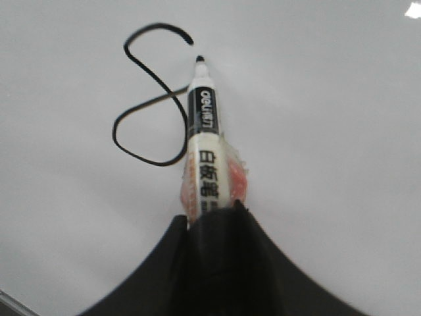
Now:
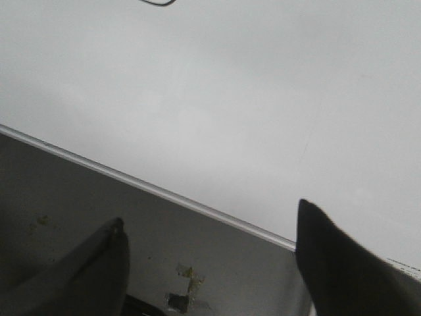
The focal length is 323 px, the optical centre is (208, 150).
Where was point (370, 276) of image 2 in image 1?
on the gripper
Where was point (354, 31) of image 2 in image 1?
out of view
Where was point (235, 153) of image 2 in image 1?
out of view
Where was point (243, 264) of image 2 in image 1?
out of view
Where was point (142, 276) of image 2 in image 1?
out of view
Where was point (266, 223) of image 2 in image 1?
out of view
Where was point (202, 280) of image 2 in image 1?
out of view
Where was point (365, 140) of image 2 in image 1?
out of view
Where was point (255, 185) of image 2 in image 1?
out of view
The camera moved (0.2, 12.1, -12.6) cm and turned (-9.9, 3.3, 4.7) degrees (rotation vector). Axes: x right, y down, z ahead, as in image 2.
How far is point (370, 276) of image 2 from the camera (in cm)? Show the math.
In image 1: it moves with the camera, so can't triangulate
Depth by eye ~ 7.3 cm
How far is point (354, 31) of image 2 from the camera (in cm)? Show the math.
In image 1: out of view, so can't triangulate
Depth by eye ~ 28.9 cm
